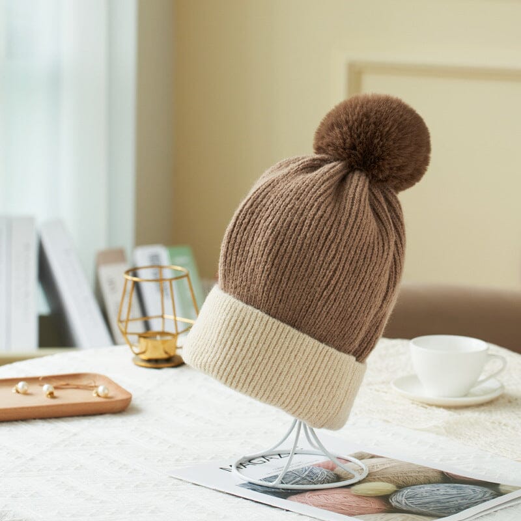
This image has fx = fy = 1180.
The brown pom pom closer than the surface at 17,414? yes
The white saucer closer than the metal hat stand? no
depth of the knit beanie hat 119 cm
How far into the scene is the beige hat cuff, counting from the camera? 120 cm
